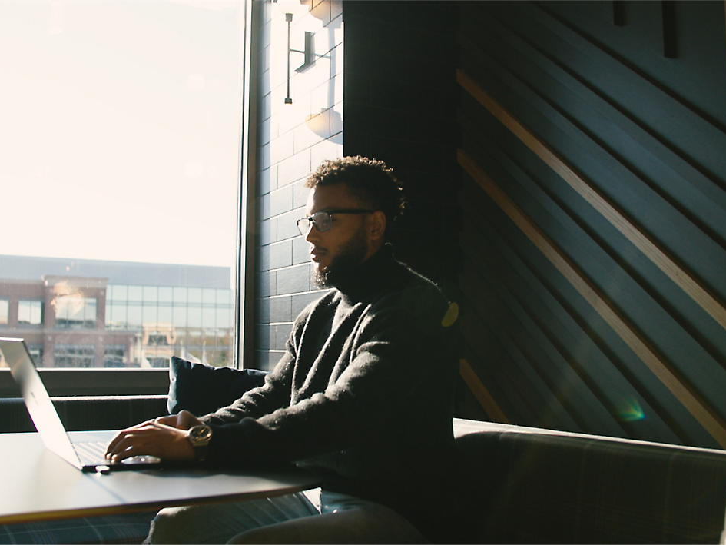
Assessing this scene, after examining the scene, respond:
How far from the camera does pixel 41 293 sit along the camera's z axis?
3.20 meters

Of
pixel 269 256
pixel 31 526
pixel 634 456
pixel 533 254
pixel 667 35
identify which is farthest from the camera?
pixel 269 256

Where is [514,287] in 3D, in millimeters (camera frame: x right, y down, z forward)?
(677, 65, 2926)

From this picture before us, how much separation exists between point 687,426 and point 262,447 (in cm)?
165

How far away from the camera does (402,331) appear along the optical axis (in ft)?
4.77

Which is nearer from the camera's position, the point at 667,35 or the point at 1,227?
the point at 667,35

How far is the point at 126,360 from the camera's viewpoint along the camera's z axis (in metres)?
3.34

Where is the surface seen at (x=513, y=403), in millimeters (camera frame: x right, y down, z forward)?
(674, 588, 2924)

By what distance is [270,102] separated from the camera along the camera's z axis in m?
3.59

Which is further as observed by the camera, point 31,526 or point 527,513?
point 31,526

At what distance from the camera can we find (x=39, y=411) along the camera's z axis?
1.31m

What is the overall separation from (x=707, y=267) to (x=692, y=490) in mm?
1219

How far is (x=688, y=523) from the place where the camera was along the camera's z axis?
115 cm

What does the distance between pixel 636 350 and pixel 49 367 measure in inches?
105

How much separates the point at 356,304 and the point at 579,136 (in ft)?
4.62

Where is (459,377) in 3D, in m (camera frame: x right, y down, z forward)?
(0.46, 0.50, 3.10)

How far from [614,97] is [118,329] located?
2573 mm

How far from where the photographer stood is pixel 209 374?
8.17 ft

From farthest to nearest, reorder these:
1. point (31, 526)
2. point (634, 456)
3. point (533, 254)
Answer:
point (533, 254) → point (31, 526) → point (634, 456)

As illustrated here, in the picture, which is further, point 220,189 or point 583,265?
point 220,189

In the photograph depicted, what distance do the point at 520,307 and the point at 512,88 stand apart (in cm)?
98

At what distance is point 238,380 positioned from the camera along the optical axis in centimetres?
248

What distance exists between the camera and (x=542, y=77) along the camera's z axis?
285 cm
